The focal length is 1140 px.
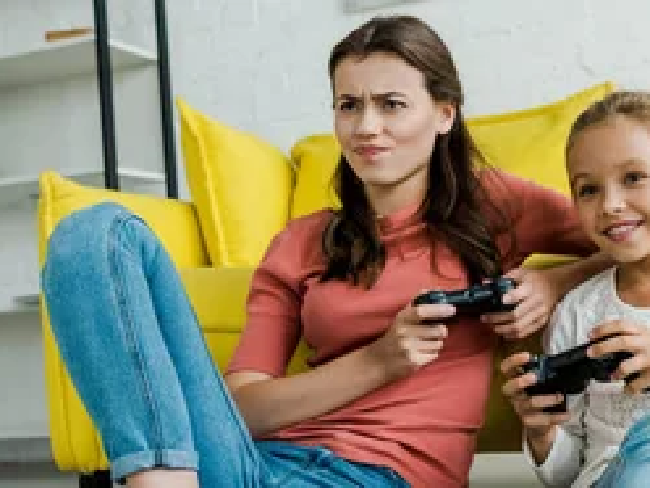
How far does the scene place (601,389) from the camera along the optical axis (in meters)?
1.07

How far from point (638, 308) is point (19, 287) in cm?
246

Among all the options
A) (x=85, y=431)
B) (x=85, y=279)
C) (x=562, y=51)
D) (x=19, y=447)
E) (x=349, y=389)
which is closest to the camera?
(x=85, y=279)

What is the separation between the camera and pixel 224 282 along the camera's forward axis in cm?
178

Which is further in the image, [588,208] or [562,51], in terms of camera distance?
[562,51]

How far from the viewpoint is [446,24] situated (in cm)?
273

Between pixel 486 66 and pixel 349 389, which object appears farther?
pixel 486 66

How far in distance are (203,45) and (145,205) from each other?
1115 mm

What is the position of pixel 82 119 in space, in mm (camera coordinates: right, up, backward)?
(-645, 336, -3197)

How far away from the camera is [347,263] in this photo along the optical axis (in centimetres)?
124

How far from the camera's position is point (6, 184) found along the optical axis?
2865mm

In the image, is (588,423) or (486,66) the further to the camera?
(486,66)

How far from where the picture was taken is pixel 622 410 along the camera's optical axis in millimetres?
1054

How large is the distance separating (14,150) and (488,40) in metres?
1.39

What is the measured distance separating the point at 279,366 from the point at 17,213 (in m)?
2.18

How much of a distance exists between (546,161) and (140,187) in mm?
1381

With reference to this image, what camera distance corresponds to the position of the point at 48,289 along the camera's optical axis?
39.2 inches

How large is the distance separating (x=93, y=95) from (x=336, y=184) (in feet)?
6.42

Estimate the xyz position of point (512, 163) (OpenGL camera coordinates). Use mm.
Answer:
(339, 146, -2047)

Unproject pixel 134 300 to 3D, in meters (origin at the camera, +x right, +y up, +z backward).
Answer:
(-0.15, -0.05, -0.97)

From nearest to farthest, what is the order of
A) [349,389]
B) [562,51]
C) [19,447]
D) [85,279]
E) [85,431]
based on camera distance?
[85,279] < [349,389] < [85,431] < [562,51] < [19,447]

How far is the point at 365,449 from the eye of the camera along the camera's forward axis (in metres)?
1.14

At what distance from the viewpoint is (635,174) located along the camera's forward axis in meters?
1.07
